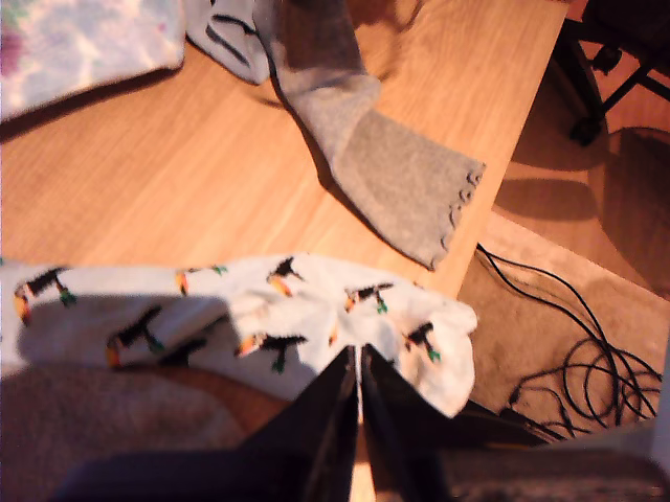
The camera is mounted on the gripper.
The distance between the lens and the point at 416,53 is 33.8 cm.
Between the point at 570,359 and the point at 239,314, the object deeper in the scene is the point at 570,359.
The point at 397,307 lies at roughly 23.7 cm from the camera.
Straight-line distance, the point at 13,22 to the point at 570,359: 121.2 cm.
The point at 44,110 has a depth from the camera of 25.5 cm.
